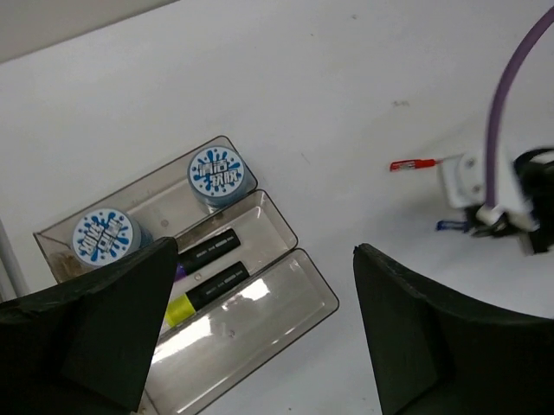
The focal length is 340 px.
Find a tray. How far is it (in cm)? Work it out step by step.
Pixel: (228, 341)
Endpoints: (150, 398), (319, 272)
Size in pixels = √((319 - 150)² + (398 - 272)²) = 211 px
Physical size ≈ 23.6 cm
Depth = focal length · physical size / size in pixels = 340 · 23.6 / 211 = 38.0 cm
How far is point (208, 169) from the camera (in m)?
0.371
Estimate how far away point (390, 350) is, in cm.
10.1
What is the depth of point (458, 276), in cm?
44.0
